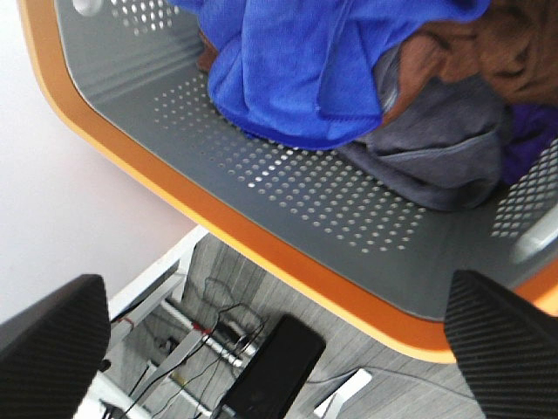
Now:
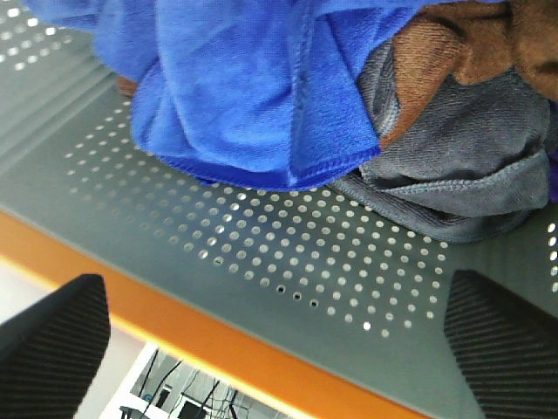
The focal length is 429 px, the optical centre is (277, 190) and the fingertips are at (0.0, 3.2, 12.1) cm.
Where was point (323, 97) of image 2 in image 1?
[346, 72]
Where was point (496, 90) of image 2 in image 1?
[466, 89]
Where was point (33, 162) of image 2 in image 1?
[132, 97]
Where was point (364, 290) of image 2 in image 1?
[355, 224]
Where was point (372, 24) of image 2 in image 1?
[387, 31]
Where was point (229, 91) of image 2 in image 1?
[281, 67]
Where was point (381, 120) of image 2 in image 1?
[385, 98]
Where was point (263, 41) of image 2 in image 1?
[311, 35]
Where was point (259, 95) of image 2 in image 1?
[301, 74]
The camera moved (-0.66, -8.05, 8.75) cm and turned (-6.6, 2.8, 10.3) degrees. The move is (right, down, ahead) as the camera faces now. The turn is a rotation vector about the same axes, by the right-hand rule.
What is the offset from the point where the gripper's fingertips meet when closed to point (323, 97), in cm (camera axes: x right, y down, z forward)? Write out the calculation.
Same point in image 1: (346, 72)
Lens distortion: small
With the camera's turn undone = (346, 72) rotated by (6.6, -2.8, -10.3) degrees = (300, 9)
Disparity in y = 9 − 97 = -88 px
Pixels from centre = 9 − 190 = -181 px
Depth = (focal length × move down − pixels from centre × move ahead) / disparity = (429 × (-8.05) − (-181) × 8.75) / (-88) = (-3453.45 − (-1583.75)) / (-88) = -1869.7 / (-88) = 21.2 cm
Right of the camera = (x − centre x) × depth / focal length = (323 − 277) × 21.2 / 429 = 2.3 cm
Down from the camera = (y − centre y) × depth / focal length = (97 − 190) × 21.2 / 429 = -4.6 cm
From the fingertips = (right, down, depth) − fingertips = (2.3, -4.6, 21.2) − (0.0, 3.2, 12.1) = (2.3, -7.8, 9.1) cm
Between the fingers? no
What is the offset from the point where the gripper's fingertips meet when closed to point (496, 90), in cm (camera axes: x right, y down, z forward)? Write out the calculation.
Same point in image 1: (466, 89)
Lens distortion: small
With the camera's turn undone = (466, 89) rotated by (6.6, -2.8, -10.3) degrees = (423, 6)
Disparity in y = 6 − 90 = -84 px
Pixels from centre = 6 − 190 = -184 px
Depth = (focal length × move down − pixels from centre × move ahead) / disparity = (429 × (-8.05) − (-184) × 8.75) / (-84) = (-3453.45 − (-1610)) / (-84) = -1843.45 / (-84) = 21.9 cm
Right of the camera ≈ 11.0 cm
Down from the camera ≈ -5.0 cm
From the fingertips = (right, down, depth) − fingertips = (11.0, -5.0, 21.9) − (0.0, 3.2, 12.1) = (11.0, -8.2, 9.8) cm
Between the fingers? no
